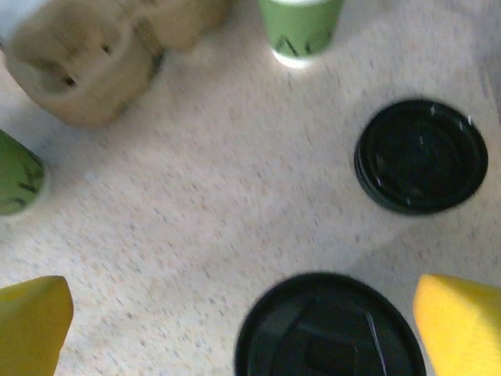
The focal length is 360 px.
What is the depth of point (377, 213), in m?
0.29
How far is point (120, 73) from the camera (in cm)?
29.2
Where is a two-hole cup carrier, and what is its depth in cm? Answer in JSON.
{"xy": [112, 27], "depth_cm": 30.2}
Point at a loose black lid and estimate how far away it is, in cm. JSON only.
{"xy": [421, 157], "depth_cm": 27.7}
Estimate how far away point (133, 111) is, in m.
0.36
